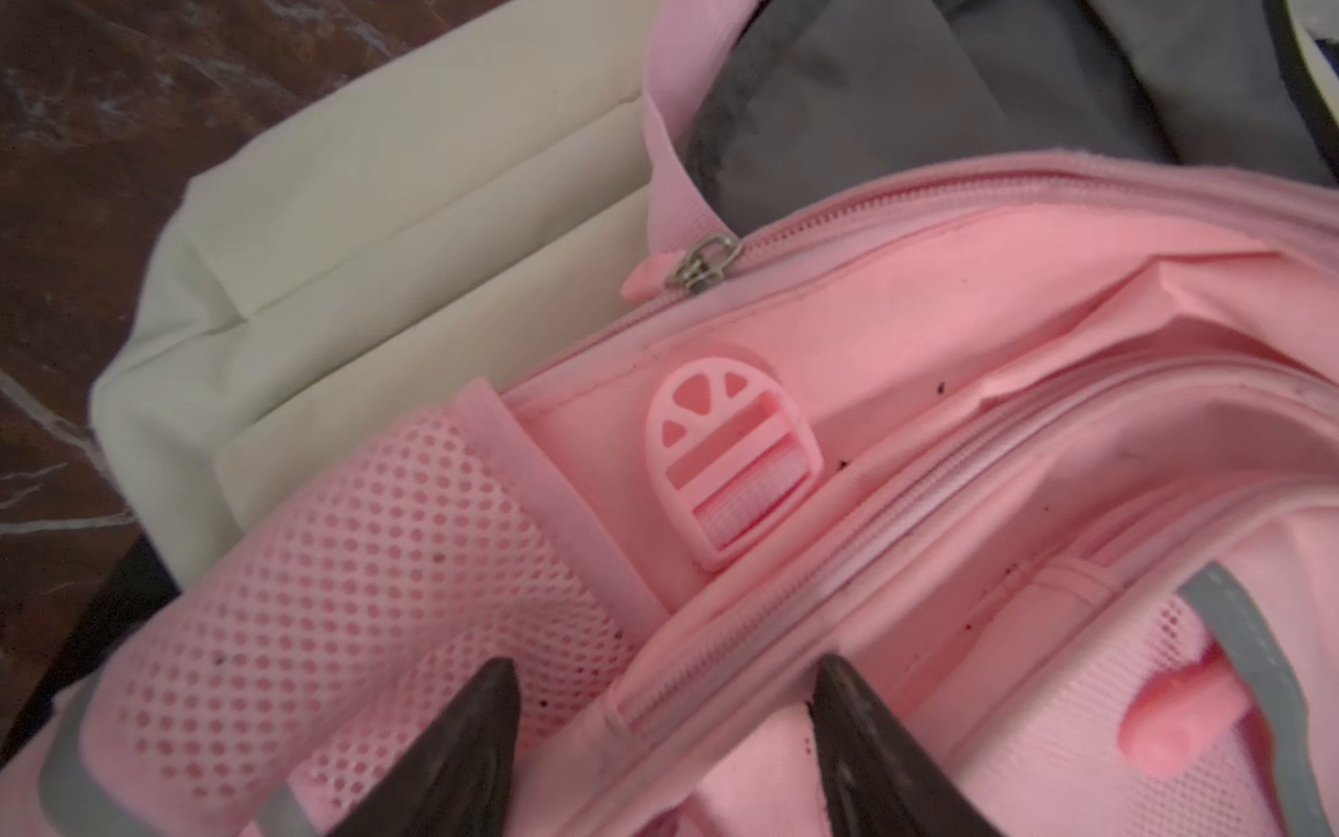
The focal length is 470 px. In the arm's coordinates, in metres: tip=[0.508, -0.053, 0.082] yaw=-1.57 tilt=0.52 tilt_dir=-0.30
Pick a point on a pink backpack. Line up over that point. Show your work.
Pink backpack: pixel (946, 434)
Going straight down, the gripper lands at: (667, 681)
Error right in the picture ≈ 0.058 m
Error up in the picture ≈ 0.047 m
Picture right, in the arm's axes = (cos(yaw), sin(yaw)) = (cos(-1.57), sin(-1.57)) = (0.001, -1.000)
Picture up, in the arm's axes = (-sin(yaw), cos(yaw)) = (1.000, 0.001)
Move = error right · picture right + error up · picture up = 0.058 · (0.001, -1.000) + 0.047 · (1.000, 0.001) = (0.047, -0.058) m
New position = tip + move = (0.508, -0.053) + (0.047, -0.058) = (0.555, -0.111) m
Length of the move = √(0.047² + (-0.058)²) = 0.075 m
Already lined up (within 0.02 m)? 0.075 ≥ 0.02, so no
